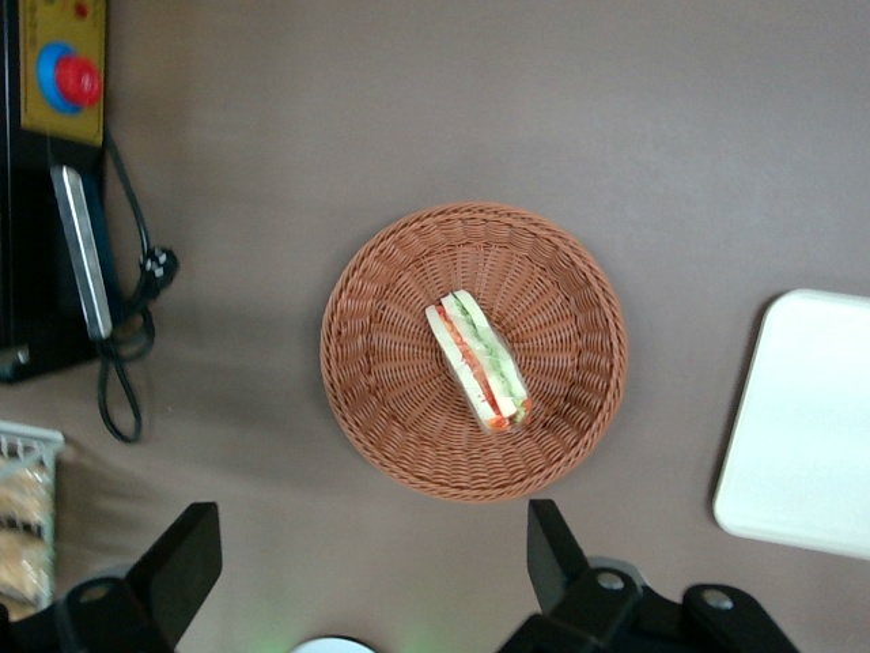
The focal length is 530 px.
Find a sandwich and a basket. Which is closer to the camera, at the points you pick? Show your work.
Sandwich: at (479, 359), depth ≈ 46.8 cm
Basket: at (382, 410), depth ≈ 56.0 cm
Comparison: 46.8 < 56.0
Closer to the camera: sandwich
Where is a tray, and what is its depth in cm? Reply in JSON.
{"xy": [802, 423], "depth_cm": 54.2}
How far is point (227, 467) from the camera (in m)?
0.61
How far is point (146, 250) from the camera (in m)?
0.55
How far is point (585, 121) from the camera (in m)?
0.51
